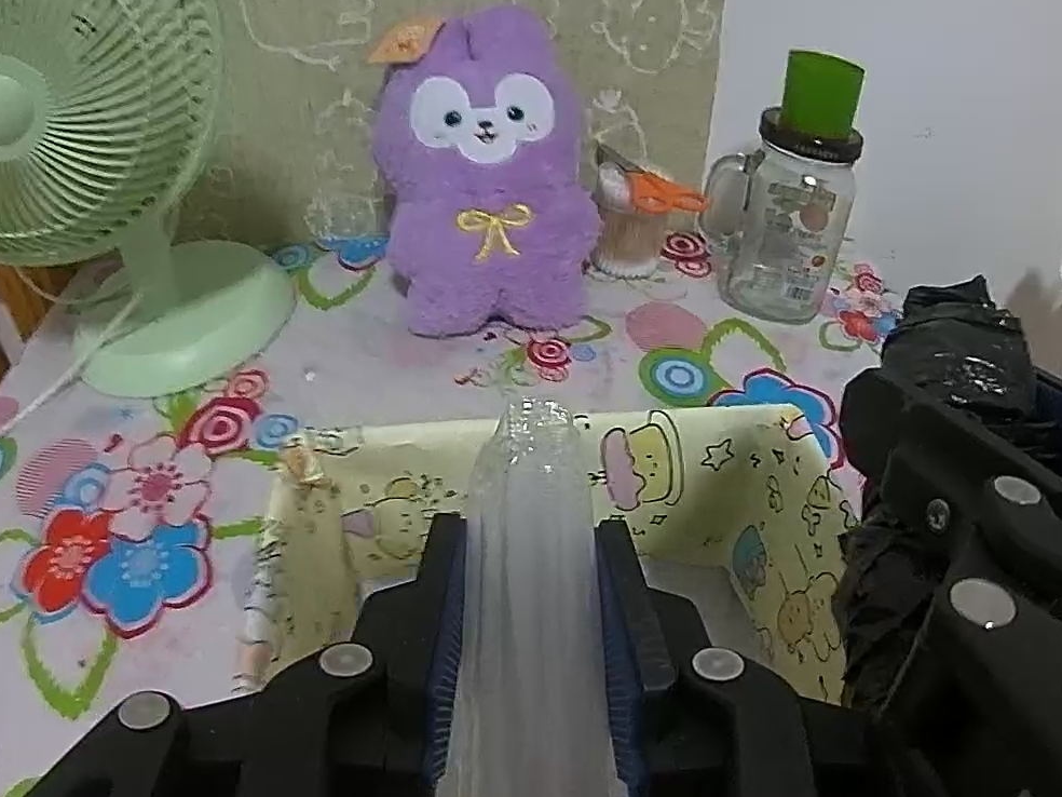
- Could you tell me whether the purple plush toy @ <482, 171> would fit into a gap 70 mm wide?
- No
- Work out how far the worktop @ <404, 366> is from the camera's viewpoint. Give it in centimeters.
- 41.3 cm
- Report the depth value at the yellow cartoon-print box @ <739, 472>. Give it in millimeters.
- 257 mm
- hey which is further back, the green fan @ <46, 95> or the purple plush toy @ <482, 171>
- The purple plush toy
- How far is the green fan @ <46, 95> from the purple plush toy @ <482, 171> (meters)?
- 0.254 m
